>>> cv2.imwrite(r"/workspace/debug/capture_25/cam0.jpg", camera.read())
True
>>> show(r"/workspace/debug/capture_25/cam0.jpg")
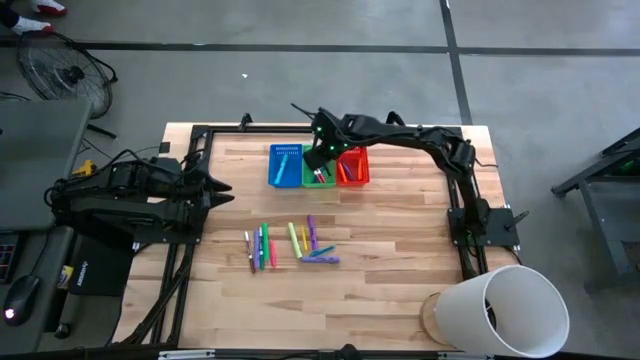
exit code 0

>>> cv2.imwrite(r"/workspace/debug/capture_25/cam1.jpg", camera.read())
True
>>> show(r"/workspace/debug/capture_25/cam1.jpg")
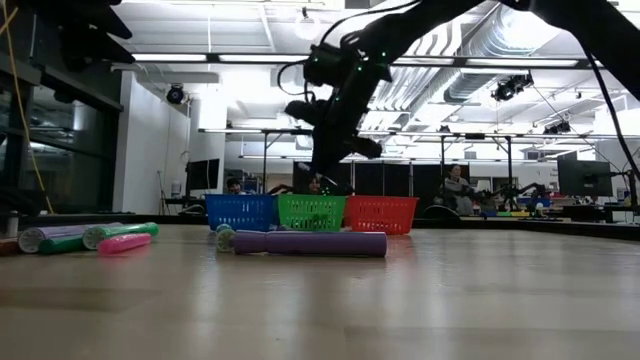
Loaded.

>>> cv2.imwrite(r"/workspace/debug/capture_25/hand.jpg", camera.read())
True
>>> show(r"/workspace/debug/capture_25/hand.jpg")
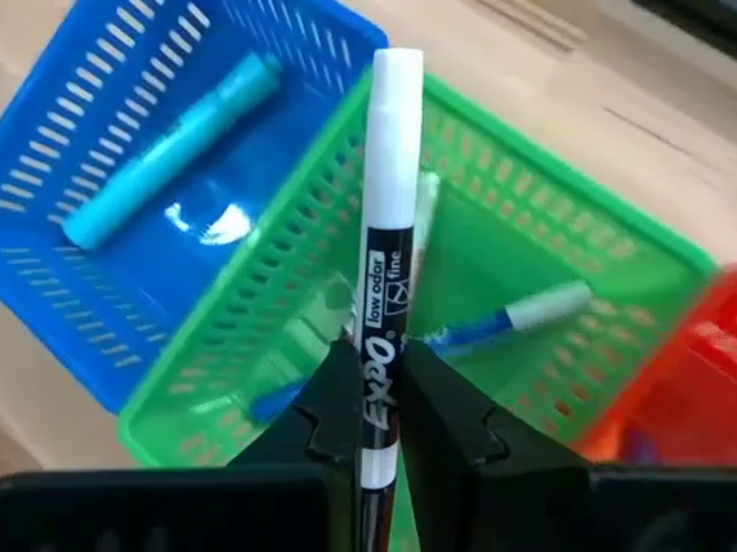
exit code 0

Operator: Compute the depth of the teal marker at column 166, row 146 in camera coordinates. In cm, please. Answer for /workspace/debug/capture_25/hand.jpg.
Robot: ~21.3 centimetres
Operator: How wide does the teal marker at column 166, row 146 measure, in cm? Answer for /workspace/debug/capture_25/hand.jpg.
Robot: ~1.5 centimetres
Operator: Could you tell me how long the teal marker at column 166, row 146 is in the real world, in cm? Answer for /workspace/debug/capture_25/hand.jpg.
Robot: ~12.1 centimetres
